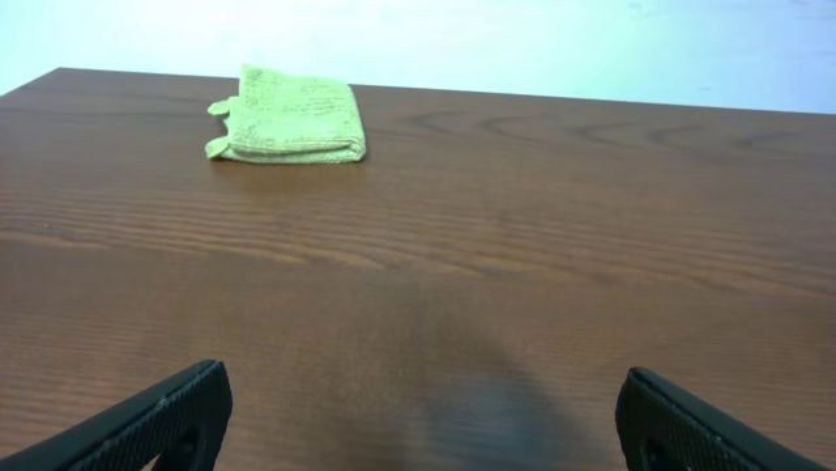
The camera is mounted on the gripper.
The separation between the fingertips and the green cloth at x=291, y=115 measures 398 mm.
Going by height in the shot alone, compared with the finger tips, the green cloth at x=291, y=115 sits higher.
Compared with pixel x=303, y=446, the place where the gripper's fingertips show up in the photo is higher.
